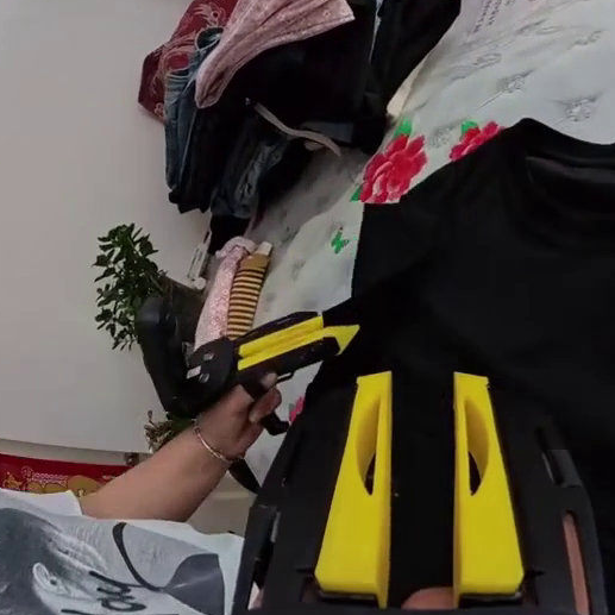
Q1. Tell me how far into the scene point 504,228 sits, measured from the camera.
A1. about 12.8 inches

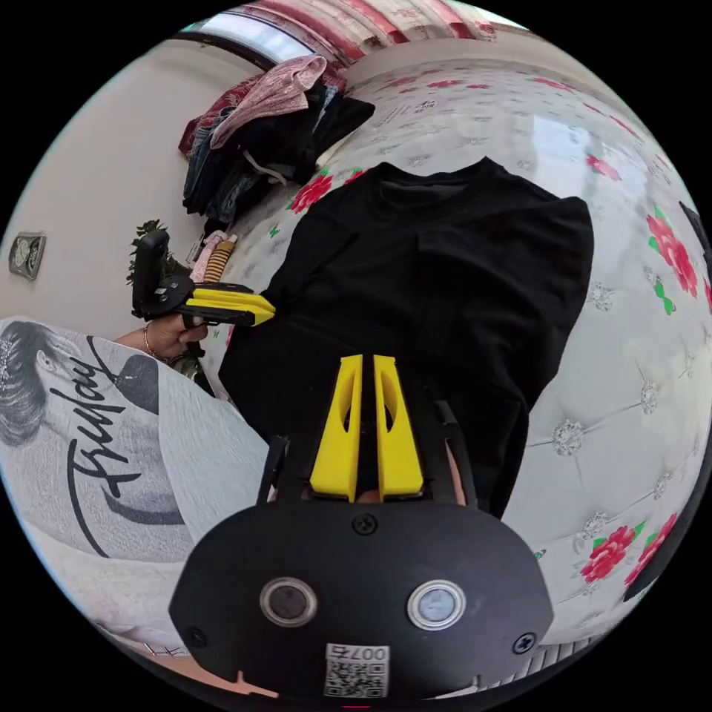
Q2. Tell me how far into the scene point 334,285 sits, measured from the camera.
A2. about 13.4 inches

